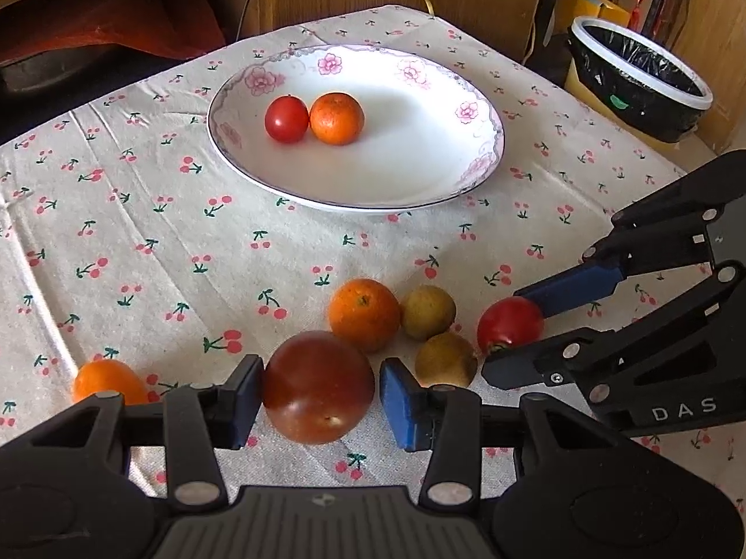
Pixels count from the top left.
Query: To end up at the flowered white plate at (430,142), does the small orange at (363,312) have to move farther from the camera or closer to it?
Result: farther
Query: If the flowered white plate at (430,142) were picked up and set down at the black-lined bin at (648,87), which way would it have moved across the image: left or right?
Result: right
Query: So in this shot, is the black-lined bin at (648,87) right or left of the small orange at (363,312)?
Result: right
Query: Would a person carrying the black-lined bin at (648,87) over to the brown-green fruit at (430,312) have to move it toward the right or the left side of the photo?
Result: left
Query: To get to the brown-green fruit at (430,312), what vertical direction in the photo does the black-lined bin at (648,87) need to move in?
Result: down
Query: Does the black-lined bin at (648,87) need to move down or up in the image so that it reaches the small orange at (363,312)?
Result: down
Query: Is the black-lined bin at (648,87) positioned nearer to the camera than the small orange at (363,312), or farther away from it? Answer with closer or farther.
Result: farther
